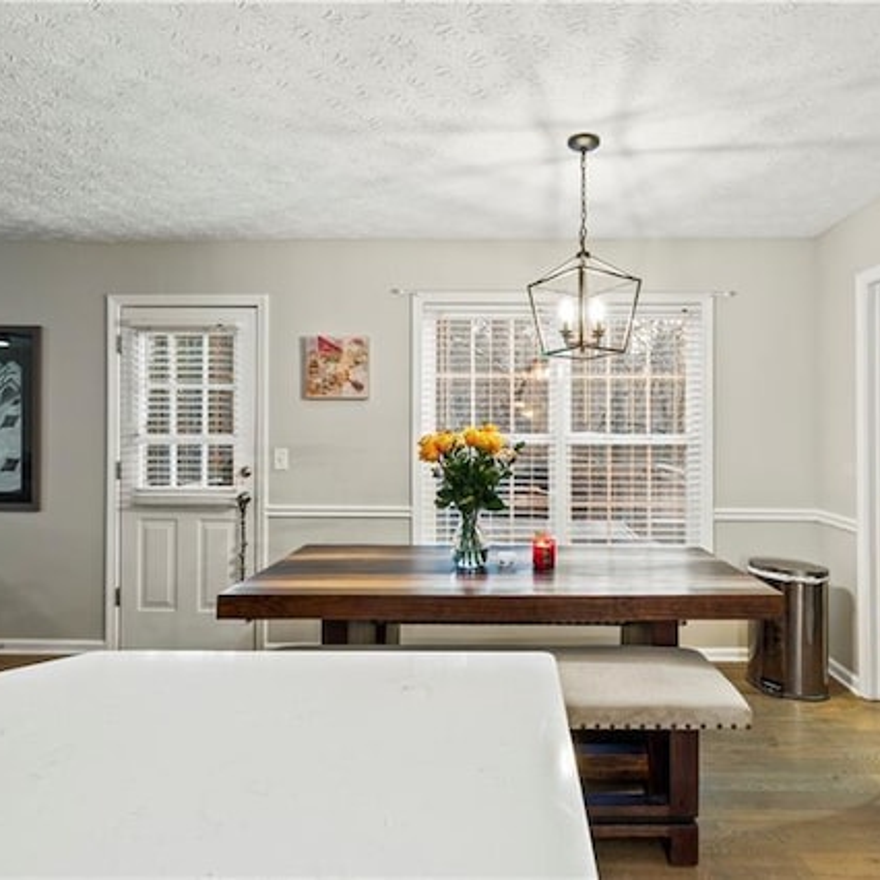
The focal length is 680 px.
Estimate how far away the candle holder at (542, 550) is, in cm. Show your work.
Edge pixels: (544, 531), (544, 573)
True size ≈ 16.2 cm
Size in the image = 573 − 531 = 42 px
Depth = focal length × true size ÷ size in the image = 680 × 16.2 ÷ 42 = 262.3 cm
